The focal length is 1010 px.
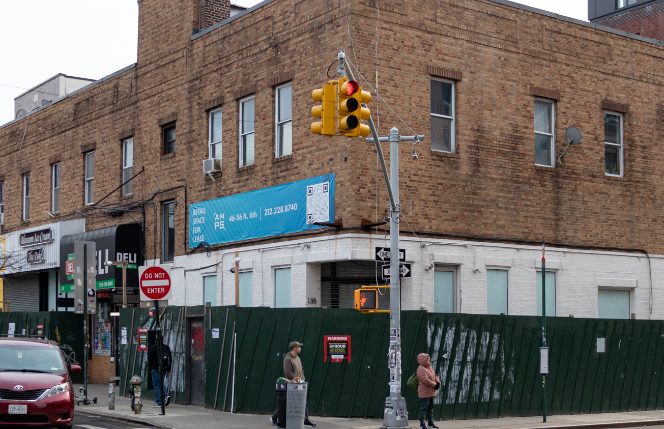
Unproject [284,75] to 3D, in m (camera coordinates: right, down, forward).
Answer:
(-1.14, -3.39, 24.97)

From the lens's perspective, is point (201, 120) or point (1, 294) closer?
point (201, 120)

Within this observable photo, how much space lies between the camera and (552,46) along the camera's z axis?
2643 cm

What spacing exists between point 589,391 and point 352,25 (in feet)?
33.3

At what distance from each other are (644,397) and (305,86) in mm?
11330

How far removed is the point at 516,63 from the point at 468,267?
5.52 meters

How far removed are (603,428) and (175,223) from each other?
13887 millimetres

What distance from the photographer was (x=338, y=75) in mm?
20286

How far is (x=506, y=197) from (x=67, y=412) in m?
12.1

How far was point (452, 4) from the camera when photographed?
24674 mm

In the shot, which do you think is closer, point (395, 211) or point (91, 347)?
point (395, 211)

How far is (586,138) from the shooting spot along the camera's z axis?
2671 centimetres

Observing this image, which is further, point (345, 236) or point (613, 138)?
point (613, 138)

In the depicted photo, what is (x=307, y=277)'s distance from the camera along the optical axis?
23.7 metres

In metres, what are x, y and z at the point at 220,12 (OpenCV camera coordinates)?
(-3.21, -5.84, 29.89)

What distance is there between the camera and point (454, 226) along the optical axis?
942 inches

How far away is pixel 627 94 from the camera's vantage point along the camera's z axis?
1091 inches

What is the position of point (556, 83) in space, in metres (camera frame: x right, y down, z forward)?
(5.89, -3.44, 26.30)

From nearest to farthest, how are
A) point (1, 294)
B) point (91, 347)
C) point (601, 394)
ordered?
point (601, 394) < point (91, 347) < point (1, 294)

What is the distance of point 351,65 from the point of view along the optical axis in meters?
22.9

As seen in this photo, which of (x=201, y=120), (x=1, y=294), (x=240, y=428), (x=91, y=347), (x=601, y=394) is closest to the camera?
(x=240, y=428)

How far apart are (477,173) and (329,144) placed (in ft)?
12.6

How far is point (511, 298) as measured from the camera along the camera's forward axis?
25.0 meters
